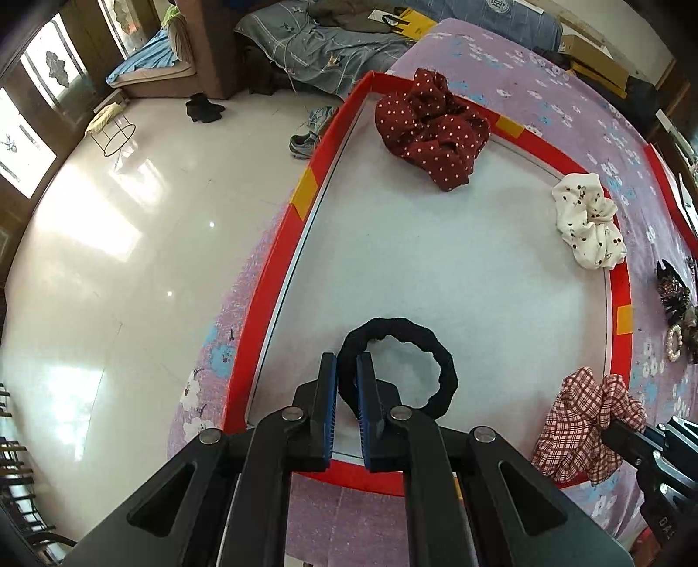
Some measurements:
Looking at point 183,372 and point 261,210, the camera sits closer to point 183,372.
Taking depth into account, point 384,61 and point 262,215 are 849 mm apart.
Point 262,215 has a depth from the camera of 1019 mm.
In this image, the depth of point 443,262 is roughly 147 mm.
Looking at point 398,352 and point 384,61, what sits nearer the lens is point 398,352.
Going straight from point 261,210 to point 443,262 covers 1017 mm.
